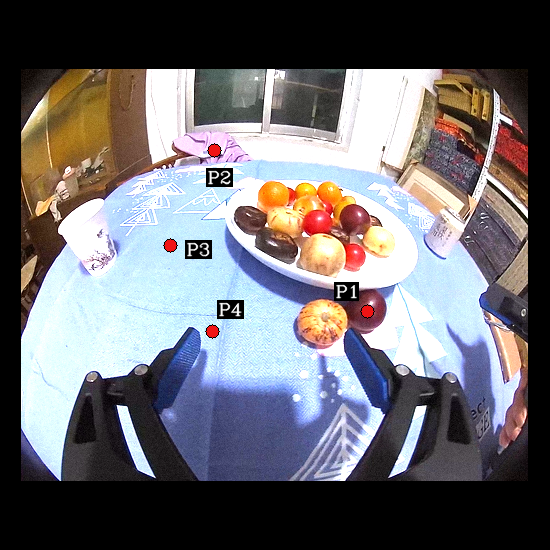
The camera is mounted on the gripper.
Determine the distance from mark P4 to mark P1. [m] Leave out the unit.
0.133
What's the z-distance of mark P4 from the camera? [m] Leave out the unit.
0.158
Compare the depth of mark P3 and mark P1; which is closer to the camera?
mark P1
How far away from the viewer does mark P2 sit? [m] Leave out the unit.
0.806
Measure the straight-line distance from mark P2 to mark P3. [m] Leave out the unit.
0.847
